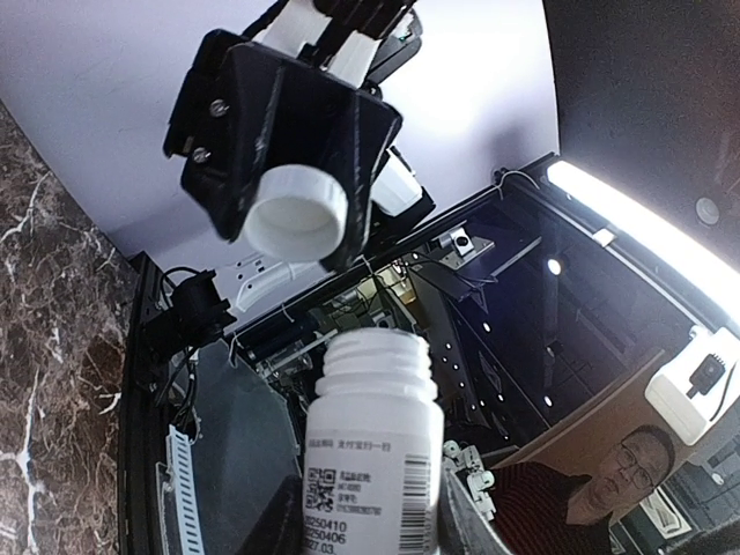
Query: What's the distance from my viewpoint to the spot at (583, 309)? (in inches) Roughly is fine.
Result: 144
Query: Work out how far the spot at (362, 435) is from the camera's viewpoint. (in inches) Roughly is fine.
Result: 3
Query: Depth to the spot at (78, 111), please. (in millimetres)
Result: 483
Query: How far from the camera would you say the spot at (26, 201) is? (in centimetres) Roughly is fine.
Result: 37
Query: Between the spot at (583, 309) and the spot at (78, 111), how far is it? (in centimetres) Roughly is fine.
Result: 426
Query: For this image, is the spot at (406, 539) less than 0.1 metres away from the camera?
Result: yes
